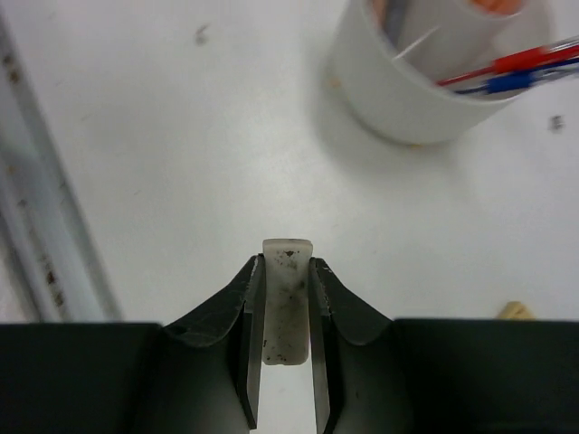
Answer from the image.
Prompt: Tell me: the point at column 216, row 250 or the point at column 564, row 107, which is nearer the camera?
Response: Comparing how far the point at column 216, row 250 and the point at column 564, row 107 are from the camera, the nearer is the point at column 216, row 250.

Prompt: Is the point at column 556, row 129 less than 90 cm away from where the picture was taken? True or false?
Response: True

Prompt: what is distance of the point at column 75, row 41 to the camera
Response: Measured from the camera, the point at column 75, row 41 is 28.4 cm away.

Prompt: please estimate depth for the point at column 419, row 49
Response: The distance between the lens and the point at column 419, row 49 is 24.4 cm.

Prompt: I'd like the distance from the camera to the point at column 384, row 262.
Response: The camera sees the point at column 384, row 262 at a depth of 29.2 cm.

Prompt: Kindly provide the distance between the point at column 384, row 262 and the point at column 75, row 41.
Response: The actual distance between the point at column 384, row 262 and the point at column 75, row 41 is close to 30.8 cm.

